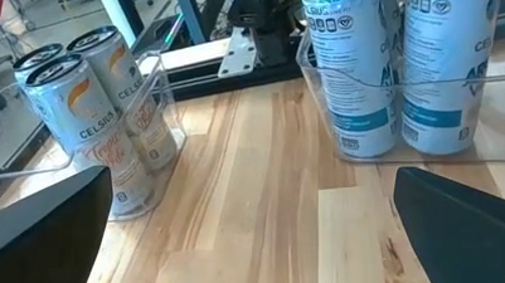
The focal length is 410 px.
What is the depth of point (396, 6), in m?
0.30
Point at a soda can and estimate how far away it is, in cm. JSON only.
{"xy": [100, 44], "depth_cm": 37.8}
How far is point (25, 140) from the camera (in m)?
0.59
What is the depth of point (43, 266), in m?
0.07
